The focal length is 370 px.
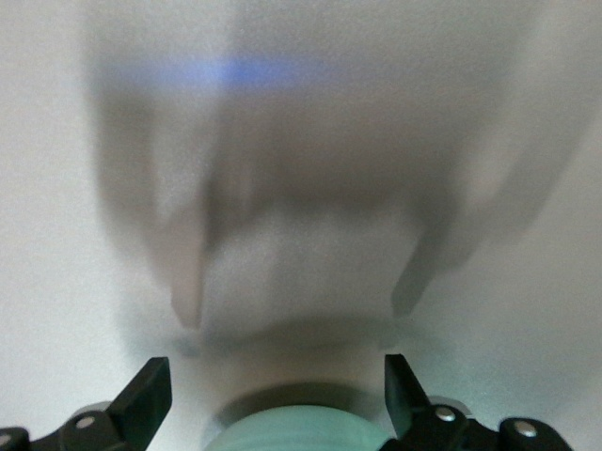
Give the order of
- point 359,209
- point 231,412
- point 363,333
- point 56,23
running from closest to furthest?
point 56,23 < point 359,209 < point 363,333 < point 231,412

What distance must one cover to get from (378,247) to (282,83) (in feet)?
0.225

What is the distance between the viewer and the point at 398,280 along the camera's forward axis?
0.147 metres

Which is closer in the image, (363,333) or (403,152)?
(403,152)

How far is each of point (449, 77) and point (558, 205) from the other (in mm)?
66

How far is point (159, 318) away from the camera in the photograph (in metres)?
0.155

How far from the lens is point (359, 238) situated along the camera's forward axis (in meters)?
0.136

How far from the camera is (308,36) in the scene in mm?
99

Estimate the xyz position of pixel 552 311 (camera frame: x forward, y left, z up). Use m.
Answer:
(0.159, -0.110, -0.037)

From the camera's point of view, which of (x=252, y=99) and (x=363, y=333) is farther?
(x=363, y=333)

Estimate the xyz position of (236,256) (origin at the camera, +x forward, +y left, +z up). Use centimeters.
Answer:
(13.9, 2.5, -1.1)

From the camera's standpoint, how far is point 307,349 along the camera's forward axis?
0.167 meters

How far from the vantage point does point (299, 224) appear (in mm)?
132

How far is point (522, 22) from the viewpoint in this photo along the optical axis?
99mm

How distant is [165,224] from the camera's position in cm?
13.0

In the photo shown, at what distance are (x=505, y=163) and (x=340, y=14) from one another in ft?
0.236
